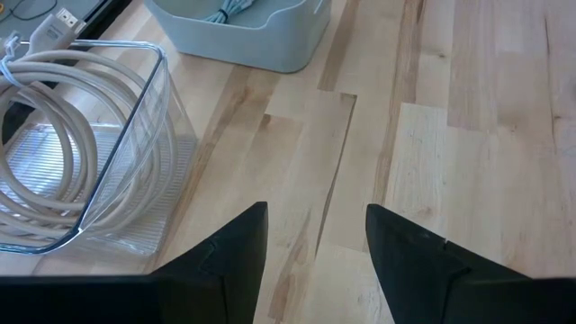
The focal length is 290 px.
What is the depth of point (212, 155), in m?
0.288
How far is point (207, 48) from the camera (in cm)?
33.4
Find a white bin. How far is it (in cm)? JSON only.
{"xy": [268, 37], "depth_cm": 28.4}
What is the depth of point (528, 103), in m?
0.276
